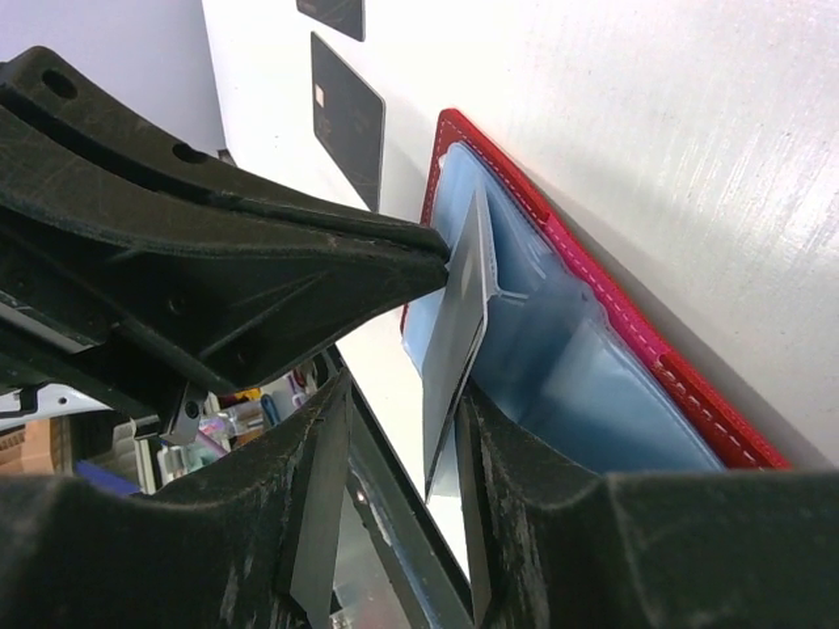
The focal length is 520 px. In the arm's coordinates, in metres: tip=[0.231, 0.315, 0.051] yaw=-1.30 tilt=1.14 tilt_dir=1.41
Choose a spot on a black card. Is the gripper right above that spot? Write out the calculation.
Black card: at (348, 108)
Going straight down, the gripper lands at: (438, 374)
Offset right in the picture ≈ -0.122 m
Offset up in the picture ≈ 0.064 m
Picture right, in the arm's axes = (cos(yaw), sin(yaw)) = (cos(-1.30), sin(-1.30)) = (0.267, -0.964)
Picture up, in the arm's axes = (-sin(yaw), cos(yaw)) = (0.964, 0.267)
Move = offset right · picture right + offset up · picture up = -0.122 · (0.267, -0.964) + 0.064 · (0.964, 0.267) = (0.029, 0.135) m
Target = tip + move = (0.231, 0.315) + (0.029, 0.135) = (0.260, 0.450) m
Length of the move = √(0.029² + 0.135²) = 0.138 m
Lined up (within 0.02 m)? 0.138 ≥ 0.02, so no
